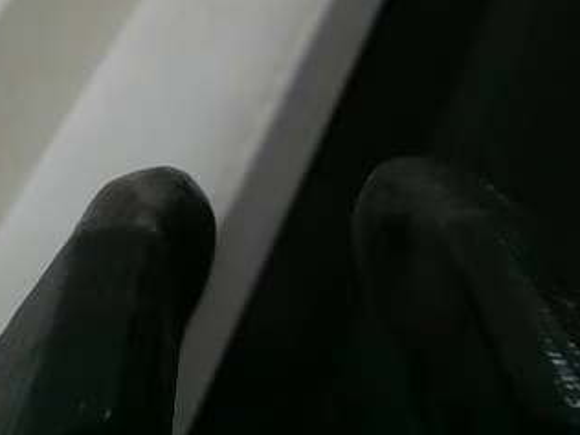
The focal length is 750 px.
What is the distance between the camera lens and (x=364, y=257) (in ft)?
0.32

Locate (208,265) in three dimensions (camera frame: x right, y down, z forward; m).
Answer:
(-0.011, 0.006, 0.097)

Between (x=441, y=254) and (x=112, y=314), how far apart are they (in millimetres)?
32

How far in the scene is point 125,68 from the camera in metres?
0.16

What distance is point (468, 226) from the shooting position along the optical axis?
0.07 m

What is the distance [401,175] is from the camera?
0.09 meters

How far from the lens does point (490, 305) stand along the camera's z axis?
0.223 feet

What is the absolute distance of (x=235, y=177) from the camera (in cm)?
11.8

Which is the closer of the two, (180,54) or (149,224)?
(149,224)

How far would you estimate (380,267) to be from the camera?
8.8 cm

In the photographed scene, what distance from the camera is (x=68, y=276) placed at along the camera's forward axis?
0.235ft

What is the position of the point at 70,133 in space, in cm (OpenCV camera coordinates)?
(-4.7, -1.8, 15.4)

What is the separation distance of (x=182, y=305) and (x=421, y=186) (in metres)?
0.03

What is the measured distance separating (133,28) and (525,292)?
0.415ft

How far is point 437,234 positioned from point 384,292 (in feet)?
0.05
